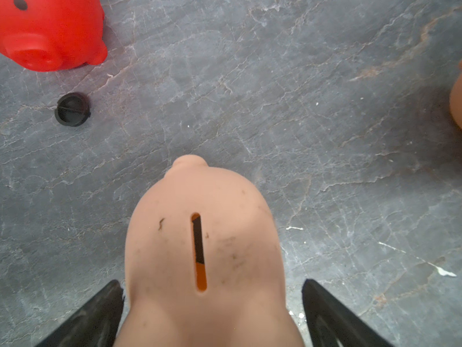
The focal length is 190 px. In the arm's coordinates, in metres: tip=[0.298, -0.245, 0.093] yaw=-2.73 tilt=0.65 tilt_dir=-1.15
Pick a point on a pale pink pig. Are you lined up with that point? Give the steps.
Pale pink pig: pixel (202, 240)
Where the gripper would land if lowered straight down: (211, 285)
Gap right in the image ≈ -0.004 m
Gap up in the image ≈ 0.021 m
Image right, in the arm's axes = (cos(yaw), sin(yaw)) = (cos(-2.73), sin(-2.73)) = (-0.916, -0.400)
Image up, in the arm's axes = (-sin(yaw), cos(yaw)) = (0.400, -0.916)
Move = gap right * image right + gap up * image up = -0.004 * (-0.916, -0.400) + 0.021 * (0.400, -0.916) = (0.012, -0.018) m
New position = tip + move = (0.298, -0.245) + (0.012, -0.018) = (0.310, -0.263) m
Length of the move = sqrt(0.012^2 + (-0.018)^2) = 0.022 m
Lined up (within 0.02 m)? 0.022 >= 0.02, so no
